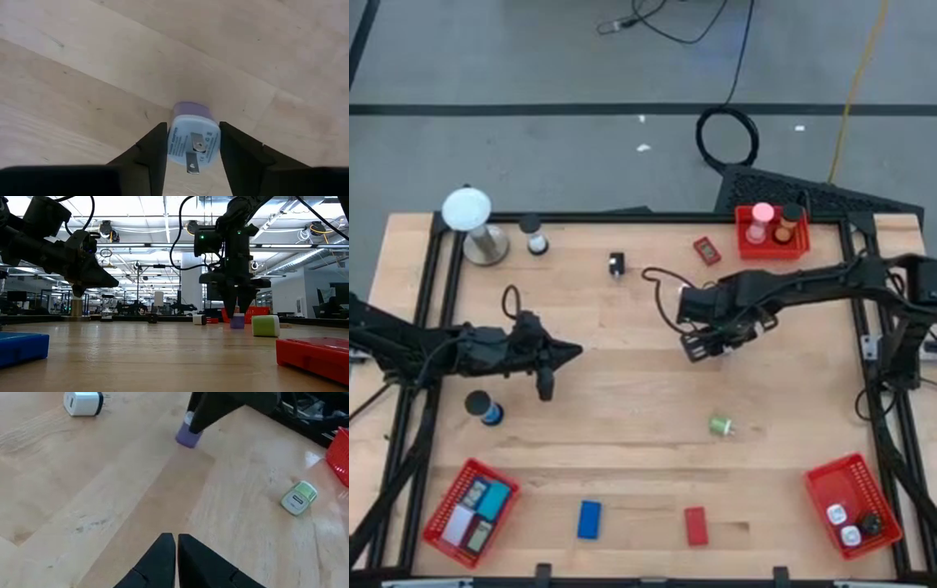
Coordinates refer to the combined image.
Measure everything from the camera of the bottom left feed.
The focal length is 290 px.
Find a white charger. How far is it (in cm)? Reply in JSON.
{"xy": [82, 398], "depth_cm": 30.9}
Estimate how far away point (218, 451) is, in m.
0.392
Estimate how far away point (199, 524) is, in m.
0.268
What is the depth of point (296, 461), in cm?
47.0
